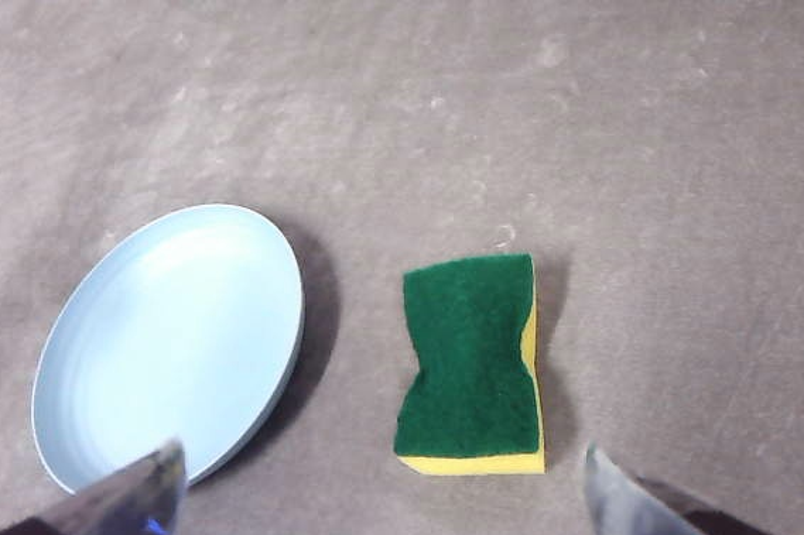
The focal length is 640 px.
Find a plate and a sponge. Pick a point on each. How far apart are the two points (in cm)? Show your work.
Plate: pixel (170, 340), depth ≈ 41.9 cm
Sponge: pixel (472, 362), depth ≈ 29.6 cm
Difference across the image ≈ 18.2 cm
Depth difference = 41.9 − 29.6 = 12.3 cm
Distance = √(difference across the image² + depth difference²) = √(18.2² + 12.3²) = 22.0 cm
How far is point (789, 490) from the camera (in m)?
0.25
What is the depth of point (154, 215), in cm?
48.9
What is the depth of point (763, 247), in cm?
29.1
